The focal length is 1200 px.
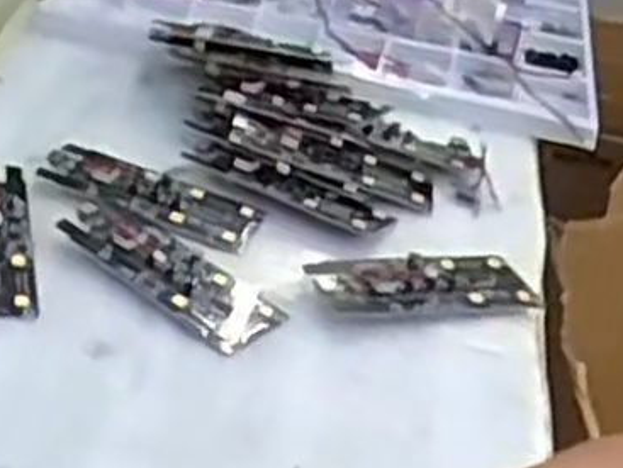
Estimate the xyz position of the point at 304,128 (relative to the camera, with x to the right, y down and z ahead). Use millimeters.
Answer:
(-4, -53, 609)

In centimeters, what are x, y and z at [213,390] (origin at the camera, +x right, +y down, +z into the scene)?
(-3.6, 5.8, 44.5)

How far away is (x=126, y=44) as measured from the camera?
0.688 meters

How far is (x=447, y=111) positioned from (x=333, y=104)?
7.5cm

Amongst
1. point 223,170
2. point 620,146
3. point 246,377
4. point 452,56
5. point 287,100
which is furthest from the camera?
point 620,146

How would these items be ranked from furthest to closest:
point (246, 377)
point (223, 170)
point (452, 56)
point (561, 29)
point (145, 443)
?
point (561, 29)
point (452, 56)
point (223, 170)
point (246, 377)
point (145, 443)

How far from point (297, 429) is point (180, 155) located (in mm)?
199

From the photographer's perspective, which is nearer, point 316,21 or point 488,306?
point 488,306

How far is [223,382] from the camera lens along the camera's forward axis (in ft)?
1.475

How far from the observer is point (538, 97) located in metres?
0.720

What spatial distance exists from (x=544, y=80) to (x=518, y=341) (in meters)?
0.275

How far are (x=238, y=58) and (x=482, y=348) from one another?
0.235 meters

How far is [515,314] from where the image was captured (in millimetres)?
524

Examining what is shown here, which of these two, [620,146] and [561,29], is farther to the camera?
[620,146]

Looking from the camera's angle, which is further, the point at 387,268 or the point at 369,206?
the point at 369,206

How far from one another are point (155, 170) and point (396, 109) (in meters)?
0.156

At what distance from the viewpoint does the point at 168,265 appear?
0.497 metres

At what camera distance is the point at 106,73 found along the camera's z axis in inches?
25.89

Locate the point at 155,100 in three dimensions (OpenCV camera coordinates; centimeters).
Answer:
(-8.3, -7.1, 64.1)

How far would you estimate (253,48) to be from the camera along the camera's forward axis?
0.654 m

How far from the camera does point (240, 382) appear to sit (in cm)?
45.0

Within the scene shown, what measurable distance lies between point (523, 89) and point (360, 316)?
0.909 feet

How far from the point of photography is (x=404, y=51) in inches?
29.18
